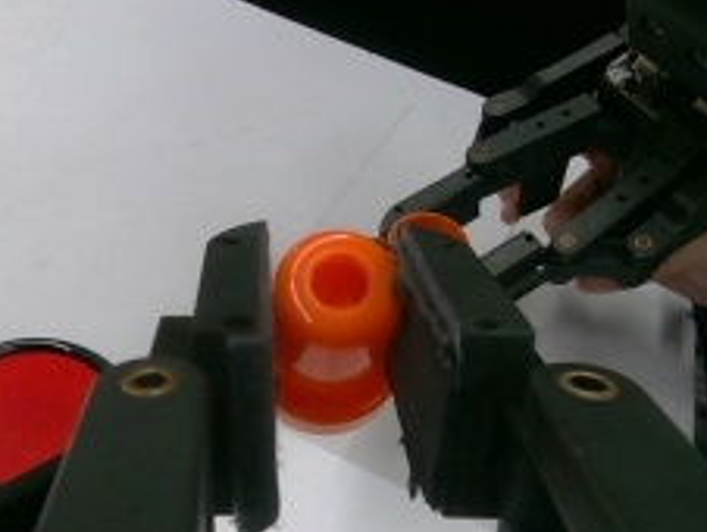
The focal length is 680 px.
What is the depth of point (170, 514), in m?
0.056
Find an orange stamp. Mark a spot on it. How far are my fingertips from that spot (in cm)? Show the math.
Where the fingertips would meet: at (314, 318), depth ≈ 10.8 cm
Orange stamp: at (336, 330), depth ≈ 9.8 cm
Ahead = object depth - fingertip depth = 9.8 - 10.8 = -1.0 cm
Right of the fingertips ≈ 0.3 cm
Down from the fingertips ≈ 0.2 cm
Total distance = √(ahead² + right² + down²) = √((-1.0)² + 0.3² + 0.2²) = 1.1 cm
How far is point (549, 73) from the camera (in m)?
0.242
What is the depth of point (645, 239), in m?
0.209
